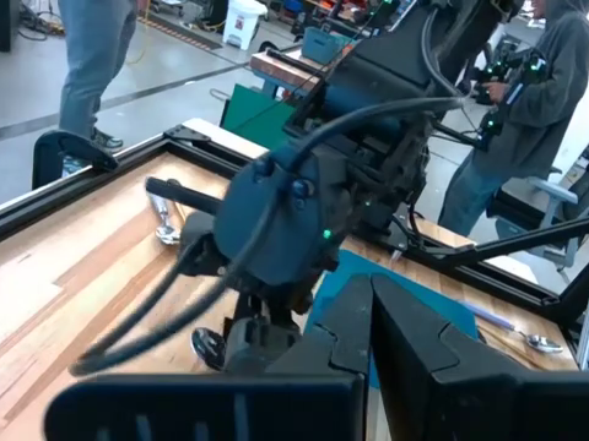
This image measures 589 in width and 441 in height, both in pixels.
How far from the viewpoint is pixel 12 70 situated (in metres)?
2.79

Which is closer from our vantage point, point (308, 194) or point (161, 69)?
point (308, 194)

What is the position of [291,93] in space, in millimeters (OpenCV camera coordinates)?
(-8, -533, 1682)

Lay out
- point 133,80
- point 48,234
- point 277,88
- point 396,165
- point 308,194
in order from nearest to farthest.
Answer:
point 308,194 < point 396,165 < point 48,234 < point 277,88 < point 133,80

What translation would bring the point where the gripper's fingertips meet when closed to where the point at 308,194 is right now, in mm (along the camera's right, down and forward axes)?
(-13, -34, 101)

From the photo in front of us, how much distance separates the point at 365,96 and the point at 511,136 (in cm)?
158.5

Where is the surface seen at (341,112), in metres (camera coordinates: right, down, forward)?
(0.032, -0.073, 0.267)

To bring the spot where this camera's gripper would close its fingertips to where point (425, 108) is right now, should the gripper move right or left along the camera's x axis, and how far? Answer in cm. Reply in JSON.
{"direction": "right", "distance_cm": 6.2}

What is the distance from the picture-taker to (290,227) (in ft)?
0.71

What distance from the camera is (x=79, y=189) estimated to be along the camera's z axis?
0.51 metres

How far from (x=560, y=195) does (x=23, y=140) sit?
276.6 cm

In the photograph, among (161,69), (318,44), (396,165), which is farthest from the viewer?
(161,69)

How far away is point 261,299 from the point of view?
11.48 inches

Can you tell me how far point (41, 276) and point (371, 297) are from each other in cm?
40.8

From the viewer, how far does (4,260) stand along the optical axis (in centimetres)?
40.5

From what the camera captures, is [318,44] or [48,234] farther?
[318,44]

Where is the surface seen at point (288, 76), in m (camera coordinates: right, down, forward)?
(-0.018, -0.592, 1.644)

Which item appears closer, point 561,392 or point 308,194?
point 561,392

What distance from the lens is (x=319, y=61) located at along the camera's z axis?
78.78 inches

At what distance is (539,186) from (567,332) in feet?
5.35

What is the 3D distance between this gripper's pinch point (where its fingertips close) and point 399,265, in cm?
54.5

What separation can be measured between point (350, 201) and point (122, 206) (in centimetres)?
38.5

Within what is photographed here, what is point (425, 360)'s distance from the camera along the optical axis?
0.197 feet

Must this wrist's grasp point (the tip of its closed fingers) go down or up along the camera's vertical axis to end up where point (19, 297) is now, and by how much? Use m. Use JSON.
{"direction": "down", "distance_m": 0.048}

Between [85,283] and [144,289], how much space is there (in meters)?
0.05

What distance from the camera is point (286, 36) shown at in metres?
5.09

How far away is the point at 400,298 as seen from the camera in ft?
0.28
